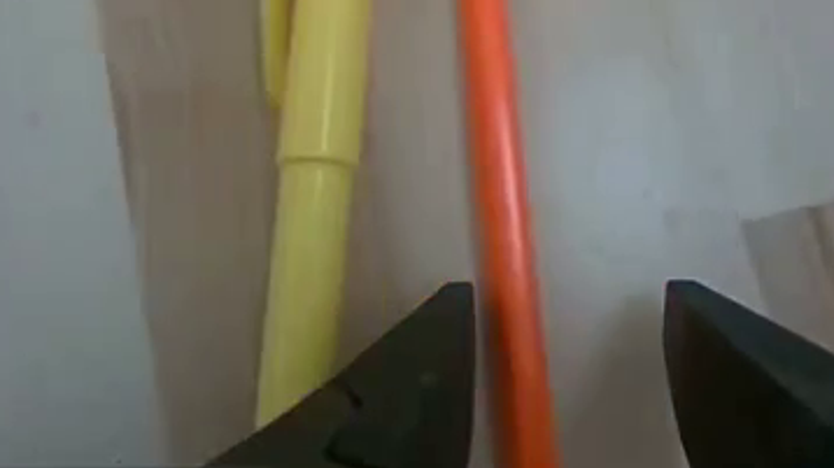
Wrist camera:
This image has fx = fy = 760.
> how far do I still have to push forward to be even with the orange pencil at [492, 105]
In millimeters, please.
16mm ahead.
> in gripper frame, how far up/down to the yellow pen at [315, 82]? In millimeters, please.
Shift 31mm up.
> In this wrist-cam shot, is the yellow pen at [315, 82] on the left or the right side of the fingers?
left
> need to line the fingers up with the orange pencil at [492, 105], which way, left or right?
Left, that's it.
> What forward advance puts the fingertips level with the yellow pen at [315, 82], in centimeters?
Still 1.0cm.
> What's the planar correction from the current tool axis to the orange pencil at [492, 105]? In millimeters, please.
The gripper should go 11mm left and 26mm up.
